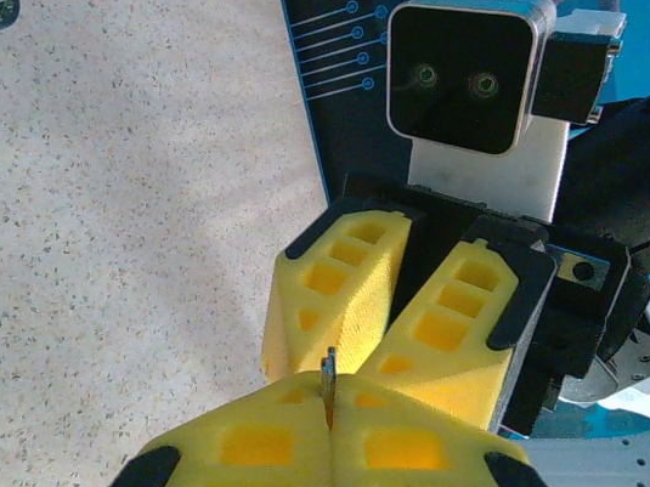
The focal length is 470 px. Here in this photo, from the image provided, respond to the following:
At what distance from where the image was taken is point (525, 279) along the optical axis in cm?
12.0

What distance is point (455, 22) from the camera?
0.410 ft

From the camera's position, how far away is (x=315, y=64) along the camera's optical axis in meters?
0.71

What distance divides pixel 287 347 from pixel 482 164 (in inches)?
3.92

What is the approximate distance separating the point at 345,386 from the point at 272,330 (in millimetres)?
37

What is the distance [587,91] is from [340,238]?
7.9 cm

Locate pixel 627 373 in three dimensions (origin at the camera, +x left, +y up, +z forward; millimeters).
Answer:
(-161, -69, 252)

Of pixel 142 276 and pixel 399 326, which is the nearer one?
pixel 399 326

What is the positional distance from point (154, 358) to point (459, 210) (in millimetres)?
243

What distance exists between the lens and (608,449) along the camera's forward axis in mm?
404

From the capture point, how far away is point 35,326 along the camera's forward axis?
0.24 metres

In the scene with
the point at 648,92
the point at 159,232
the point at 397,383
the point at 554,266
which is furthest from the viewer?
the point at 648,92

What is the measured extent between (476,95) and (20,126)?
23.3 cm

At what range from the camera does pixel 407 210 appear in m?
0.15

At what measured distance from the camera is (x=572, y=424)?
66.3cm

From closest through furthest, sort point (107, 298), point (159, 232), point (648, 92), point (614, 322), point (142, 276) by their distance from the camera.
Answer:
point (614, 322)
point (107, 298)
point (142, 276)
point (159, 232)
point (648, 92)

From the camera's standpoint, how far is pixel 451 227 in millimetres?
155

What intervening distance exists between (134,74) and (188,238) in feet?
0.42

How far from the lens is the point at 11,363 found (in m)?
0.23

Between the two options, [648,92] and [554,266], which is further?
[648,92]

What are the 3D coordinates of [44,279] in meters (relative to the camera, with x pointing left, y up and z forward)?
(0.147, -0.019, 0.247)

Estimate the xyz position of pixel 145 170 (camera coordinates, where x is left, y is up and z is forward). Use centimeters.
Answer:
(12.8, 5.2, 33.3)

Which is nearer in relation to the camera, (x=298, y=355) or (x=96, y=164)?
(x=298, y=355)
